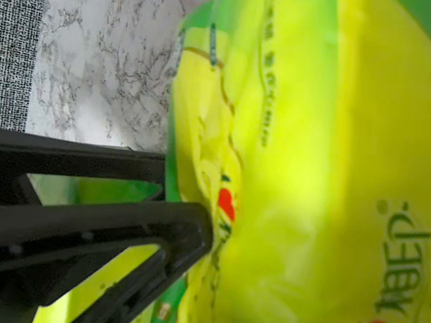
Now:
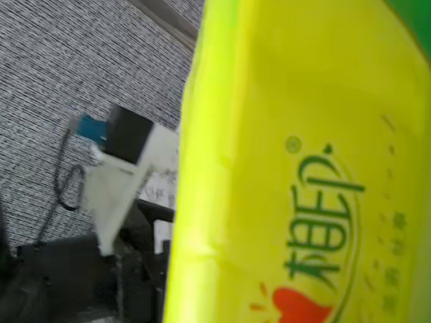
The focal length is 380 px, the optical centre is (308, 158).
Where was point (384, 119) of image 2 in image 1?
moved
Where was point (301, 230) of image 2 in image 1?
moved
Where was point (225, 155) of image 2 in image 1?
moved
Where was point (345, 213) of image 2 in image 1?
moved
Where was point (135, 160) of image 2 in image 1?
moved
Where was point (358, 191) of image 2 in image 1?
moved
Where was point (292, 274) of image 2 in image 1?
moved
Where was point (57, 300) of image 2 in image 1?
moved
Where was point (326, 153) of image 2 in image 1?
moved
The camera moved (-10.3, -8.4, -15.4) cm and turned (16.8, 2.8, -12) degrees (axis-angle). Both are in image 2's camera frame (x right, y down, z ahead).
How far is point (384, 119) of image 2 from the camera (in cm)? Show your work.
Match in image 1: it moved, so can't triangulate
Estimated depth ≈ 6.0 cm
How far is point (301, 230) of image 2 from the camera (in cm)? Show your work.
Match in image 1: it moved, so can't triangulate
Estimated depth ≈ 5.6 cm
